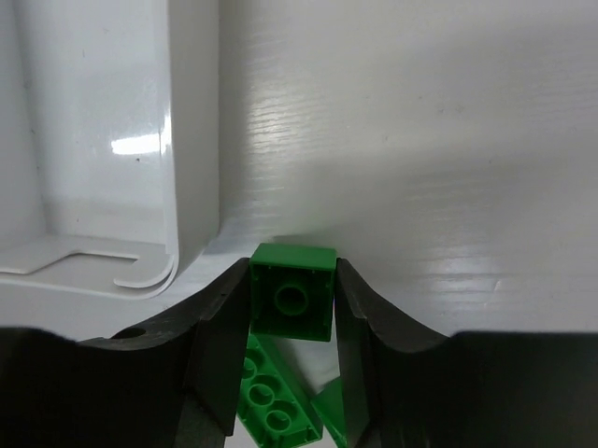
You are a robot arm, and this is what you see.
- Quick one: depth of the green brick at (294, 299)?
- 14.3 cm
- what is distance between the green brick at (294, 299) and pixel (78, 316)
- 11.6 cm
- What depth does the camera see pixel (284, 124) at?
- 14.3 cm
